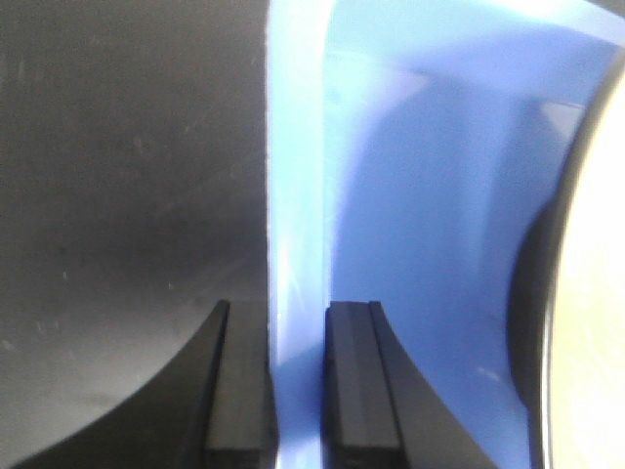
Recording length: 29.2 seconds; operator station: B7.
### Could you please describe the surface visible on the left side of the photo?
A dark, speckled surface

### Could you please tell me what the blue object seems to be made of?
It seems to be made of smooth plastic.

### Am I right that the disk near (591, 294) is closer to the camera than pixel (276, 300), or not? Write 1 for yes and 0 for no.
0

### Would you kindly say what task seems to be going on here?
Possibly gripping a container's rim

### From the camera, how far is pixel (513, 420) in cm?
18 centimeters

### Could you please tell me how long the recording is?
29.2 seconds

